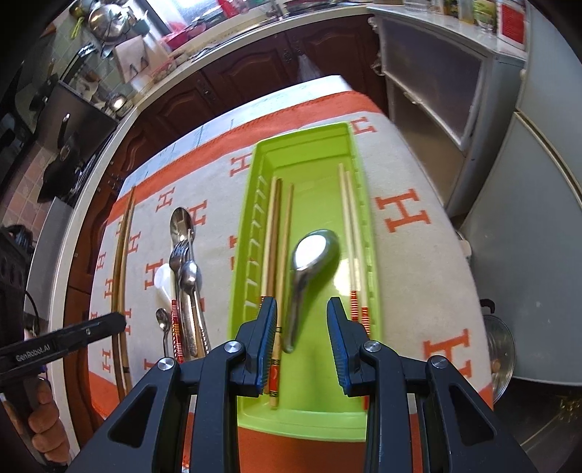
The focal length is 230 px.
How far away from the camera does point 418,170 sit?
0.228m

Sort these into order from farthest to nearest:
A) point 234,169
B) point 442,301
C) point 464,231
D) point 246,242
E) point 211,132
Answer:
point 464,231
point 211,132
point 234,169
point 246,242
point 442,301

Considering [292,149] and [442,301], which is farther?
[292,149]

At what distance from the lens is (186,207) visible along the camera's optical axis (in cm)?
33.3

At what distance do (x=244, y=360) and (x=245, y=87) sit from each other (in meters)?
1.019

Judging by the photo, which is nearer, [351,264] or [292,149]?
[351,264]

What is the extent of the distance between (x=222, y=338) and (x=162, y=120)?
1.056 m

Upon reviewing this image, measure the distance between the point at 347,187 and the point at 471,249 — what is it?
65.4 cm

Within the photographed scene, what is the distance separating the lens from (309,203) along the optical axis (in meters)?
0.248

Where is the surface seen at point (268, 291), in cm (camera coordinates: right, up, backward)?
(-2.1, -5.3, -21.1)

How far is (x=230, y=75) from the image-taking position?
0.738m

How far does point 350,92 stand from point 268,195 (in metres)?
0.255

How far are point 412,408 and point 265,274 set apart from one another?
0.621 ft

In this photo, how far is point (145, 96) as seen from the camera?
0.780 meters

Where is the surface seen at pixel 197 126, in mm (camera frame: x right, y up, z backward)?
(-448, 526, -913)

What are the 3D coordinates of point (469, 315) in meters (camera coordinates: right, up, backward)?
(0.156, -0.067, -0.141)

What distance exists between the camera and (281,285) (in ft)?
0.698

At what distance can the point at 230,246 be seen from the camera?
0.263 metres

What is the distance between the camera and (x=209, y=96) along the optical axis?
2.628 ft

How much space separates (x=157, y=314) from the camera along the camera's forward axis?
0.819 feet

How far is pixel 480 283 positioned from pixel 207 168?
84.4cm

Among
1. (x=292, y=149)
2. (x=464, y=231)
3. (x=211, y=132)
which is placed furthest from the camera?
(x=464, y=231)

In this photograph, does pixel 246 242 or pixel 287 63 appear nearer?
pixel 246 242
